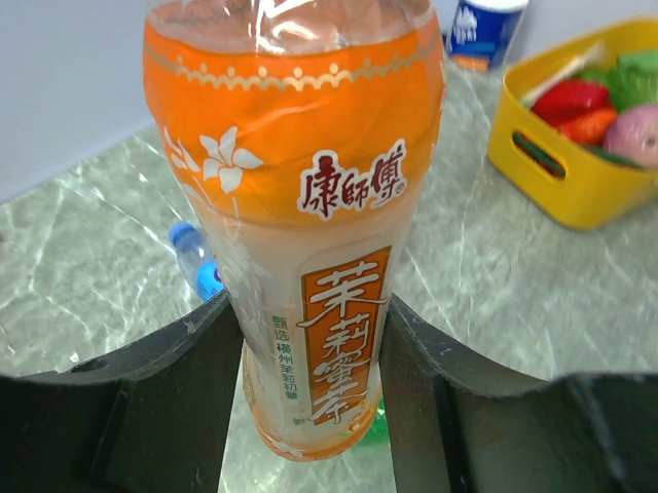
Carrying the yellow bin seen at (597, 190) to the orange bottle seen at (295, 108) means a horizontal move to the left in the frame.
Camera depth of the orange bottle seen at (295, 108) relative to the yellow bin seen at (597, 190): closer.
